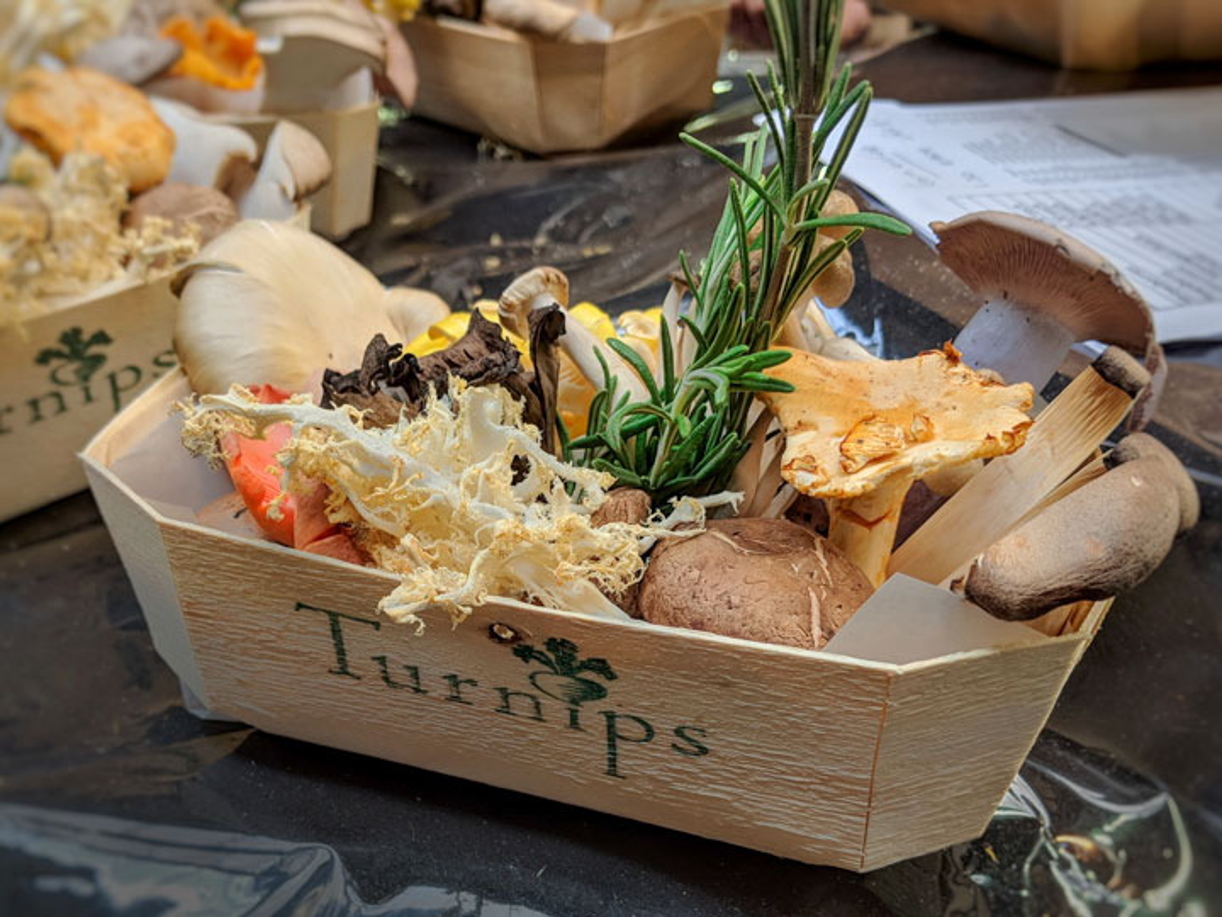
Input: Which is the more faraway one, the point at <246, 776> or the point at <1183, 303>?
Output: The point at <1183, 303>.
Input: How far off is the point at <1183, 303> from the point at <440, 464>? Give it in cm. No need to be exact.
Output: 24cm.
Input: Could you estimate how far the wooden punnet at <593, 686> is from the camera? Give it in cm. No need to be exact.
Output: 31cm.
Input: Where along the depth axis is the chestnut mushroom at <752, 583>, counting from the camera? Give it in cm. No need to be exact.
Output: 31cm.
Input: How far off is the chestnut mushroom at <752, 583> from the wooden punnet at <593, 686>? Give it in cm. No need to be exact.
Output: 4cm.
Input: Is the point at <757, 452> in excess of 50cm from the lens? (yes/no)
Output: No.
